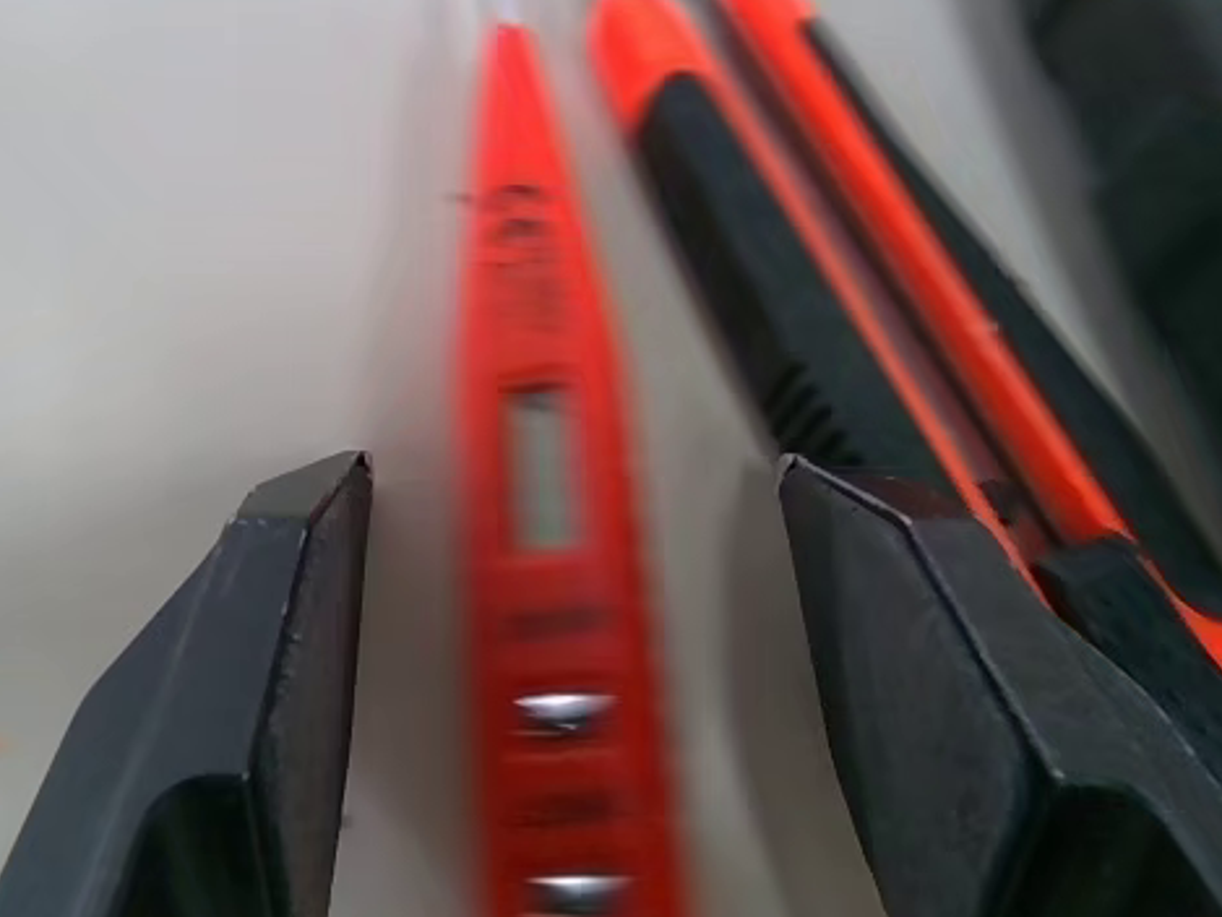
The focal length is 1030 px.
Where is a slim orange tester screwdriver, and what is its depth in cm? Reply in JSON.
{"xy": [538, 566], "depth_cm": 8.8}
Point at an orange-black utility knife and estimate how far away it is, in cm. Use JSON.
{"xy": [837, 332], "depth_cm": 10.3}
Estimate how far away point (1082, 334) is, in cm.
12.6
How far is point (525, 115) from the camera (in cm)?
11.3
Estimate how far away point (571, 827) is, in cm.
8.2
